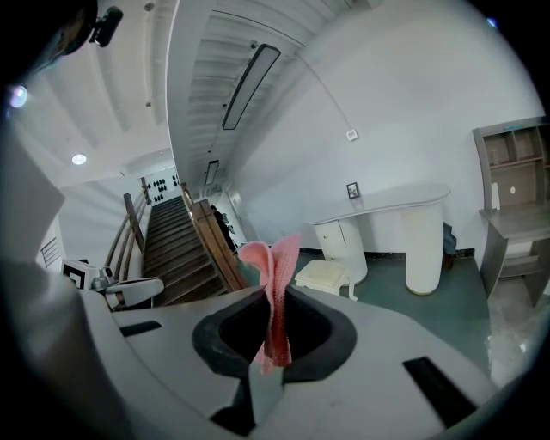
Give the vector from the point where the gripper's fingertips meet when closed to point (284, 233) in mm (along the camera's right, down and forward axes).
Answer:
(157, 205, 2387)

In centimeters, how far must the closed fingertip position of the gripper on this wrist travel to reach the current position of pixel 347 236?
107.1

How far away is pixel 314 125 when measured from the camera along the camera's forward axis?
1251 mm

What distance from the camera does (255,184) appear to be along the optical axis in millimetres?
2646

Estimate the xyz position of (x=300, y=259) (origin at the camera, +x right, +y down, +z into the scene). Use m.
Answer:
(0.384, 0.661, 2.070)

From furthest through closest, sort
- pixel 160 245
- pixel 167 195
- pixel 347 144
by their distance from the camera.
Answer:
pixel 167 195
pixel 160 245
pixel 347 144

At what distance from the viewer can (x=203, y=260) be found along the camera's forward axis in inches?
79.08

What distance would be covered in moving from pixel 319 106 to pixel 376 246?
5.430 feet

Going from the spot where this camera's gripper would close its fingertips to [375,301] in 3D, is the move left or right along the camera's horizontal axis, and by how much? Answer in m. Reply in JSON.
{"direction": "right", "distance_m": 0.805}

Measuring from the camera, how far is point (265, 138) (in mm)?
1897

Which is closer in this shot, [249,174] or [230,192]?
[249,174]

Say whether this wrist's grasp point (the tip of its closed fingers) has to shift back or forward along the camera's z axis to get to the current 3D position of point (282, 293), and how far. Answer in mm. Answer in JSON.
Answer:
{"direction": "back", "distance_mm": 20}

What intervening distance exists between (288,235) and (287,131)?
1.721 meters

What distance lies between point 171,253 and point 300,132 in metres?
2.948

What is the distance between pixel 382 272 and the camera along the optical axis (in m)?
1.015

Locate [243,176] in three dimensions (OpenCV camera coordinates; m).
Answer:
(-0.788, -1.024, 2.905)

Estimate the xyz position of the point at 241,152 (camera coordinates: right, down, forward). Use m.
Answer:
(-0.764, -1.468, 2.570)

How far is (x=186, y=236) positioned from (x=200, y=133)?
2062 mm

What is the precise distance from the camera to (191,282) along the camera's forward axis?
5.372 feet

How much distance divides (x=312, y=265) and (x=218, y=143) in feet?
8.978

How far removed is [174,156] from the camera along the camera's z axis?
1656mm

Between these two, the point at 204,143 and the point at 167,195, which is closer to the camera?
the point at 204,143

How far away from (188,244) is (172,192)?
15.680 feet

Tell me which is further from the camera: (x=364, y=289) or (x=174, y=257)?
(x=174, y=257)

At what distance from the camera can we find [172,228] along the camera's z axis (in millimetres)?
2649

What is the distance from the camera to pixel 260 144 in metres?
2.045

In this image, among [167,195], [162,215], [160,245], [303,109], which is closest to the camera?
[303,109]
